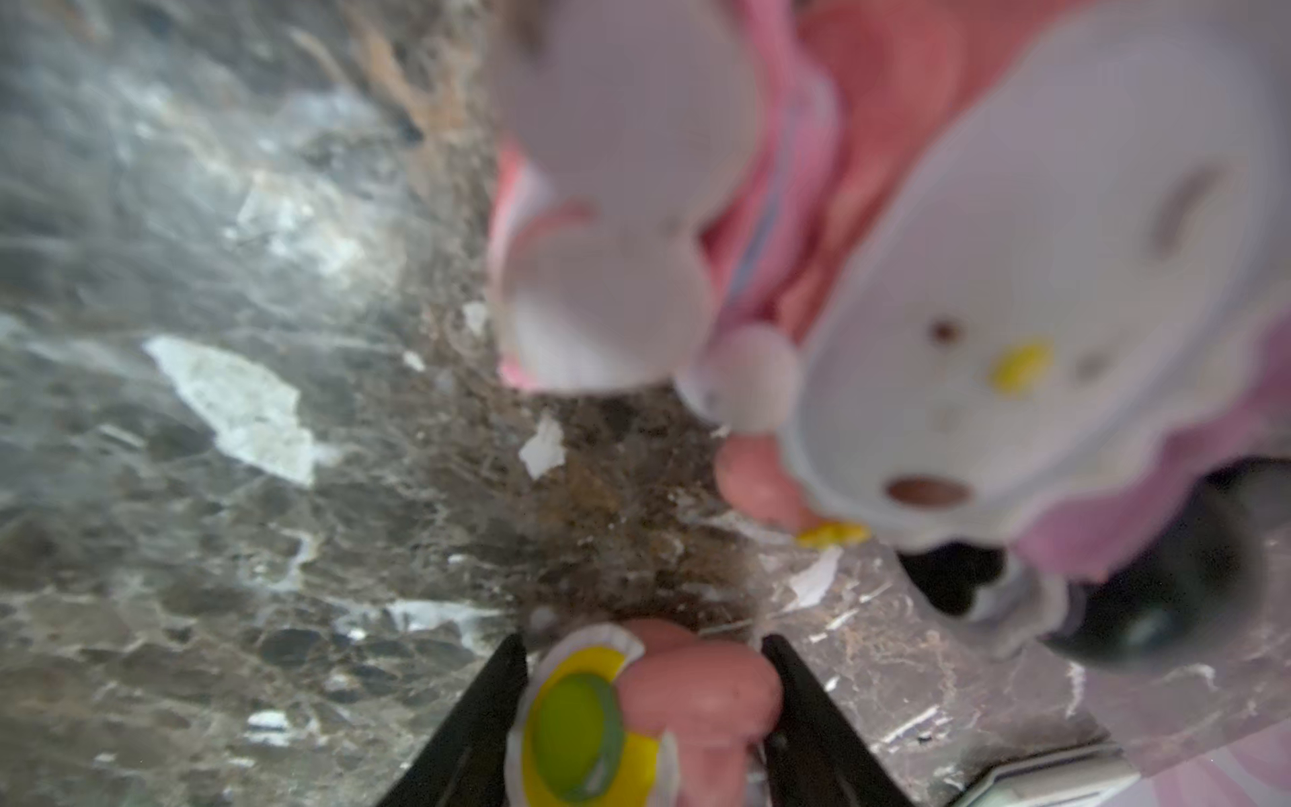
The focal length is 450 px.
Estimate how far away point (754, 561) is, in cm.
9.7
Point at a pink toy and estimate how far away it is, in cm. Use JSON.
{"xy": [698, 690], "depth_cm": 7.1}
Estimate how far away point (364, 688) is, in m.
0.098
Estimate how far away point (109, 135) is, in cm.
4.3
